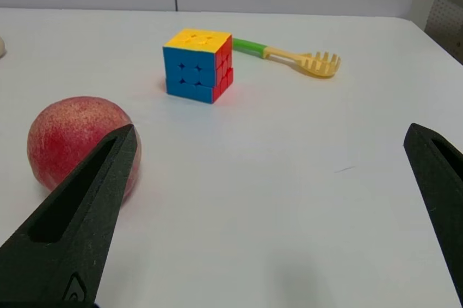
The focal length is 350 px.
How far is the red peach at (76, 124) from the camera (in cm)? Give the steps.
True size ≈ 6.2 cm
Opposite edges: (30, 164), (106, 100)
Size in pixels = √((106 - 30)² + (164 - 100)²) = 99 px
Depth = focal length · true size / size in pixels = 350 · 6.2 / 99 = 21.9 cm
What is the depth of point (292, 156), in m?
0.30
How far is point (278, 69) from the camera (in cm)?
43.6
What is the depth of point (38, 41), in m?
0.50
